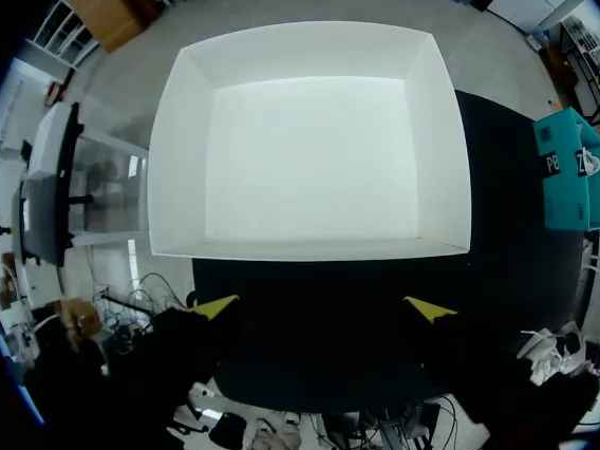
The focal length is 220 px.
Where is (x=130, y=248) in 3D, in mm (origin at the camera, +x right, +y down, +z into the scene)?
(-1244, 173, 1270)

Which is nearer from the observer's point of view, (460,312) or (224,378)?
(460,312)

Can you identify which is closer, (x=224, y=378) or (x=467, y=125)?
(x=467, y=125)

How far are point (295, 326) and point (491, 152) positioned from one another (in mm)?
523

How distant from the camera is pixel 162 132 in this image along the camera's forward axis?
9.46 inches

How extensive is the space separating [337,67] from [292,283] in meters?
0.385

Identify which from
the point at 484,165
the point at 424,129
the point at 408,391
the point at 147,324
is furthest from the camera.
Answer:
the point at 147,324

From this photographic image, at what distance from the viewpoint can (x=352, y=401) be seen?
0.357m

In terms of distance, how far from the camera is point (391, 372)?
346 mm

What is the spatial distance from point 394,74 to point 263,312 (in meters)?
0.493

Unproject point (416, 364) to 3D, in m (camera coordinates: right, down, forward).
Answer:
(0.231, 0.288, 0.341)

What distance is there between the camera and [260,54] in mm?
284

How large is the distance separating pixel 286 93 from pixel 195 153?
19.0 cm

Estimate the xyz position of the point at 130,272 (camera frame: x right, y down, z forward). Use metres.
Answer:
(-1.244, 0.339, 1.246)

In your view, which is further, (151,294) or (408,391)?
(151,294)

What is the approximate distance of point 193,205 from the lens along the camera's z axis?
1.084ft

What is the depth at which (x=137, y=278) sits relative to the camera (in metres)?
1.251

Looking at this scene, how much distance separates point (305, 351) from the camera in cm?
36.1

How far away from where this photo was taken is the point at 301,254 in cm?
24.8

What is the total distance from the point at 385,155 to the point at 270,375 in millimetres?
465

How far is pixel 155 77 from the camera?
1260 millimetres

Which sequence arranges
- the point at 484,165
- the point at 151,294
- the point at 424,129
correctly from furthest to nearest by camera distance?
the point at 151,294 → the point at 484,165 → the point at 424,129

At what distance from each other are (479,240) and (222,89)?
0.582 meters
